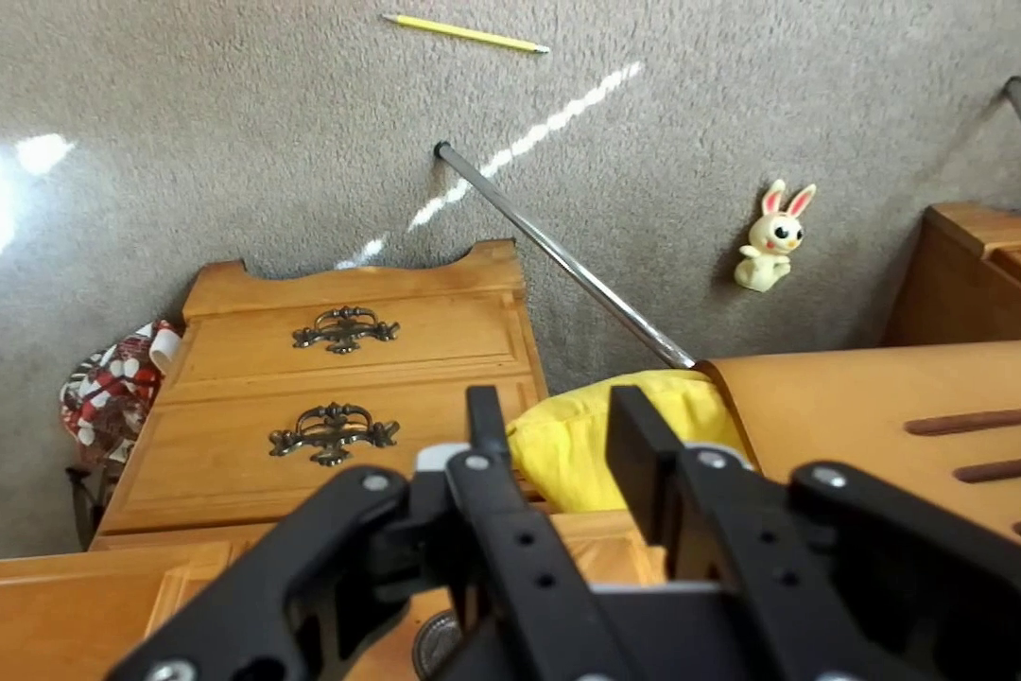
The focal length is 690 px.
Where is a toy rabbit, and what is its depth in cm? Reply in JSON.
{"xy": [770, 241], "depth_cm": 77.1}
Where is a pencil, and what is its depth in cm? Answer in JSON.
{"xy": [467, 34], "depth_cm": 64.8}
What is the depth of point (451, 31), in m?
0.647
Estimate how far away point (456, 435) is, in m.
0.561
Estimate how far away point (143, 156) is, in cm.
71.8
